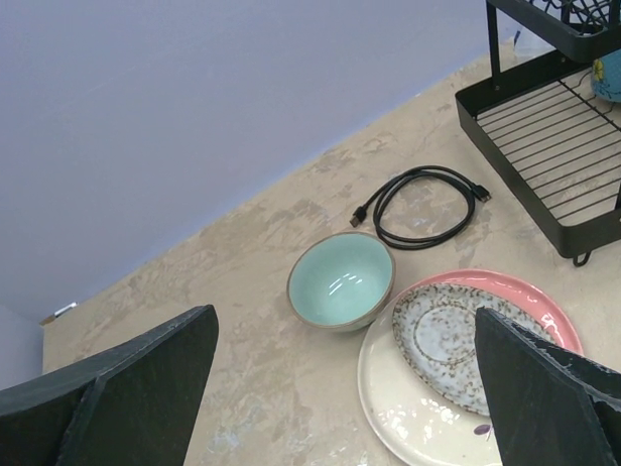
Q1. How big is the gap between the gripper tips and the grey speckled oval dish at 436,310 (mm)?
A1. roughly 318 mm

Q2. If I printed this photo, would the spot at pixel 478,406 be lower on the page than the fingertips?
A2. yes

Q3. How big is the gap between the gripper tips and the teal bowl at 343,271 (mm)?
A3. roughly 347 mm

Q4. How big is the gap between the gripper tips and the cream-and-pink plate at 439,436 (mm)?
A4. roughly 283 mm

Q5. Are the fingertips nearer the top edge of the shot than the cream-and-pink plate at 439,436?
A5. yes

